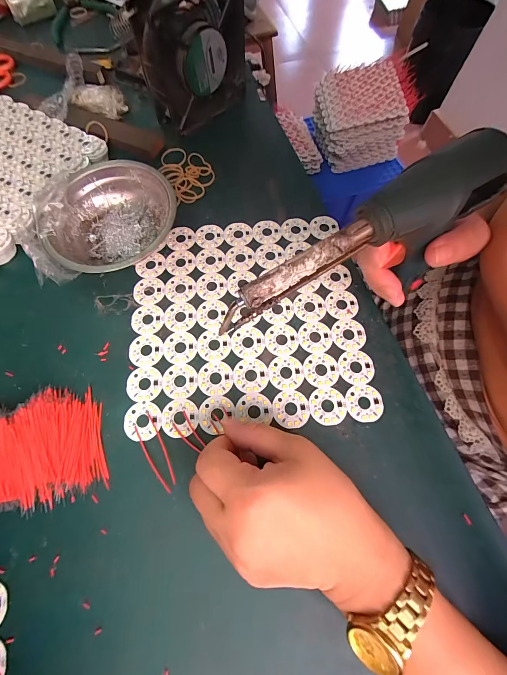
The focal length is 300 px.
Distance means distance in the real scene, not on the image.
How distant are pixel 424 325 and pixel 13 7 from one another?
0.763m

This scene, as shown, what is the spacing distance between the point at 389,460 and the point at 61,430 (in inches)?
10.29

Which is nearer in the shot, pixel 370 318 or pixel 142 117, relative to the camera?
pixel 370 318

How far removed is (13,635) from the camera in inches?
7.91

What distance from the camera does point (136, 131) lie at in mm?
363

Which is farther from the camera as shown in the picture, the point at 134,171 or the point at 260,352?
the point at 134,171

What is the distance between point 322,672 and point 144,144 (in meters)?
0.504

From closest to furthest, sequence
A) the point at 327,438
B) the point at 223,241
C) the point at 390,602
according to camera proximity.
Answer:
the point at 390,602 → the point at 327,438 → the point at 223,241

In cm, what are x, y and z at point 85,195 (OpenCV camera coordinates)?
(-17.8, -15.1, 30.8)

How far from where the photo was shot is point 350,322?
285mm

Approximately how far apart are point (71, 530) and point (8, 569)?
46mm

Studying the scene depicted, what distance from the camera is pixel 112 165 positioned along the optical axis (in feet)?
0.980

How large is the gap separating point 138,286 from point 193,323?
0.071m

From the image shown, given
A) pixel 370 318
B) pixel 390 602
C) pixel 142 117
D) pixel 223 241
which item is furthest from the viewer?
pixel 142 117

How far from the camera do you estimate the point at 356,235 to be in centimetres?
17.2

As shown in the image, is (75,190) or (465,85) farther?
(465,85)

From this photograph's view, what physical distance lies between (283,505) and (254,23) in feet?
4.512

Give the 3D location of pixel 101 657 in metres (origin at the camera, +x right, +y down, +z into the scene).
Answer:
(-0.098, 0.204, 0.198)

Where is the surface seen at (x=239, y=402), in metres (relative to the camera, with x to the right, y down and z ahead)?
(-0.012, 0.054, 0.258)

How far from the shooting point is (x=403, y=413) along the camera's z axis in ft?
0.850

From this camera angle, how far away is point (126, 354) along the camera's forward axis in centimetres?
27.1

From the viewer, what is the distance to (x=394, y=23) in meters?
1.866

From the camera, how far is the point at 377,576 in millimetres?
171
